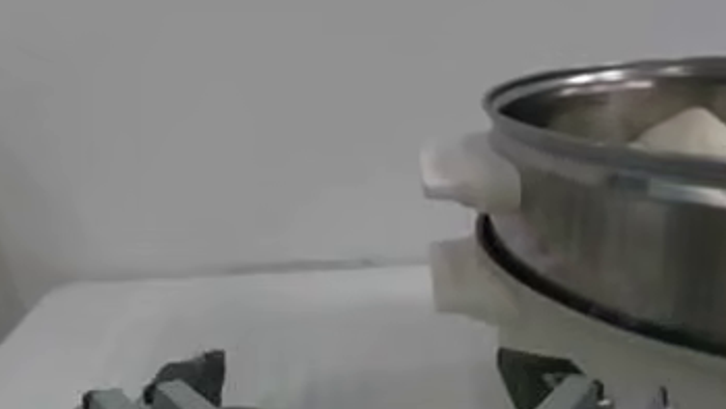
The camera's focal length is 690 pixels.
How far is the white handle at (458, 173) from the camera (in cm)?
33.4
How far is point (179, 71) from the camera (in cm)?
68.5
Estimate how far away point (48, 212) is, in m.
0.74
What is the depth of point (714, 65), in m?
0.45
